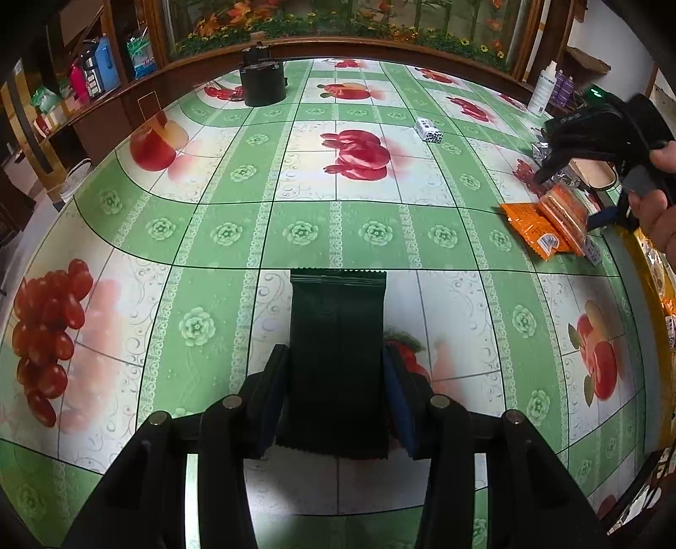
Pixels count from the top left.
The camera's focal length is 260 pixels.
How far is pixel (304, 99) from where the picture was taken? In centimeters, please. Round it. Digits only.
28
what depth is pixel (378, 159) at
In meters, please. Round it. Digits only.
0.21
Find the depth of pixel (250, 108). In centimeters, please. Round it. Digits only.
27
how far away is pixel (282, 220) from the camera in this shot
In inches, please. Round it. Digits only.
7
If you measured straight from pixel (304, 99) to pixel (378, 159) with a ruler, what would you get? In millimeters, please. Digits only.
174
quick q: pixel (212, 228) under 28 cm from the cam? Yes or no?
Yes
